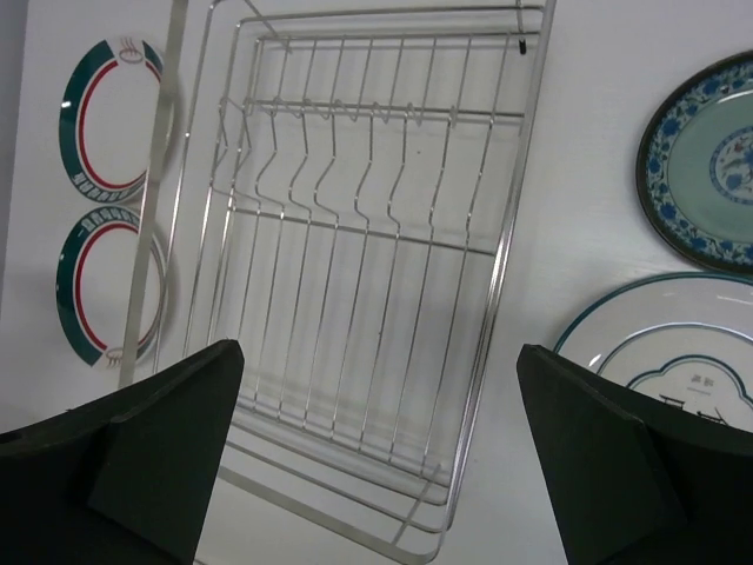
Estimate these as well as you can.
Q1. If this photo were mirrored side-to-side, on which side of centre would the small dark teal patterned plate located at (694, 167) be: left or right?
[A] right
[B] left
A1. B

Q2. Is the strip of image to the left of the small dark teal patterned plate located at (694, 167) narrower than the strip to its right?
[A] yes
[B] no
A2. B

